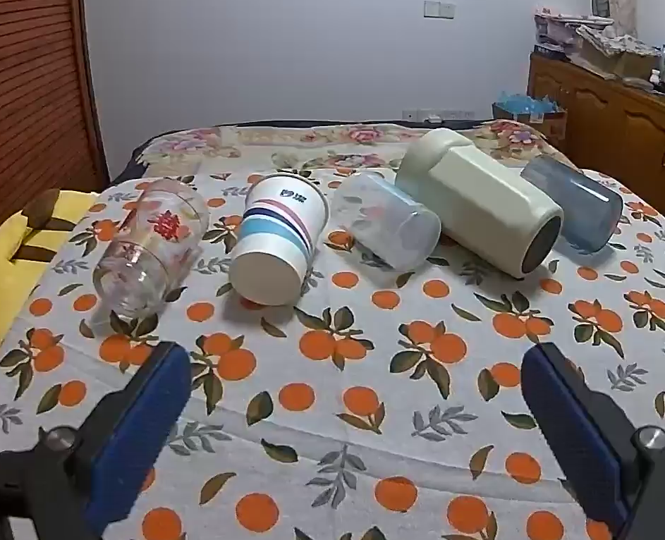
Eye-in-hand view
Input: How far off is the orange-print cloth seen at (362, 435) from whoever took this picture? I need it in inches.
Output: About 8.8 inches.
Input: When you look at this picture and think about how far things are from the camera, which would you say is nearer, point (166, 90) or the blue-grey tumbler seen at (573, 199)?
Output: The blue-grey tumbler seen at (573, 199).
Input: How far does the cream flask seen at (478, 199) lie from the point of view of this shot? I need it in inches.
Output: About 12.6 inches.
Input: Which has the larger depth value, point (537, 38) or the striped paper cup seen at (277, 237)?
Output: Point (537, 38).
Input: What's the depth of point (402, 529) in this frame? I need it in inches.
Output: About 6.9 inches.
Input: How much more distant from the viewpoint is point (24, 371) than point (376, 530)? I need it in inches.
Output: About 2.4 inches.
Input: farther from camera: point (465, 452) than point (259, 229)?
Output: No.
